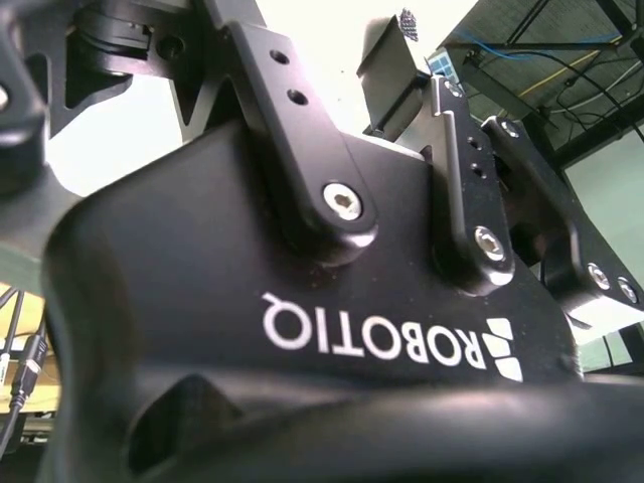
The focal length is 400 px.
### Depth estimate for the spot at x=529, y=315, please.
(A) 23.1 inches (B) 6.9 inches (C) 3.8 inches (D) 12.6 inches
(C)

### How far from the camera would you say the spot at x=617, y=101 is?
(A) 58.2 inches (B) 34.5 inches
(A)

### Which has the larger distance to the camera, the spot at x=301, y=321 or the spot at x=615, y=75?
(A) the spot at x=301, y=321 (B) the spot at x=615, y=75
(B)

### Now find how far the spot at x=236, y=214 is from the spot at x=301, y=321.
(A) 0.9 inches (B) 1.5 inches (C) 2.4 inches
(A)

### distance from camera to the spot at x=236, y=214?
(A) 2.9 inches (B) 4.6 inches
(A)

